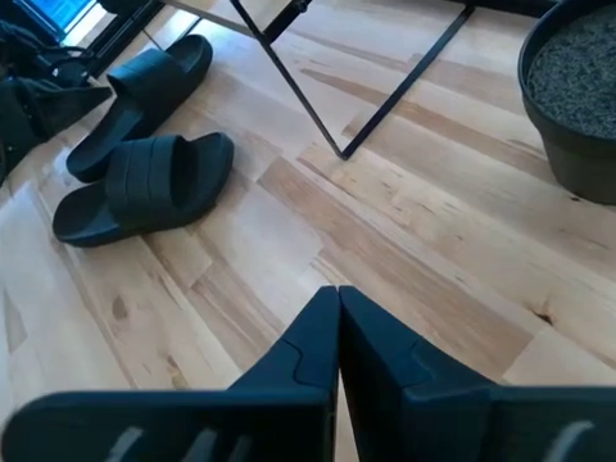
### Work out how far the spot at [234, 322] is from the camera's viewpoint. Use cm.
Around 37.2 cm.

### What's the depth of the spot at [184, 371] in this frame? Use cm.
Looks like 37.2 cm.

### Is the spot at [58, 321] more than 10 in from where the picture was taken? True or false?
true

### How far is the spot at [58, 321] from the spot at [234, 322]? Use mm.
That's roughly 246 mm.

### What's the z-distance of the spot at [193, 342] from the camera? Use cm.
Roughly 38.1 cm from the viewpoint.

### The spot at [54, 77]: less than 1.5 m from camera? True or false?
true

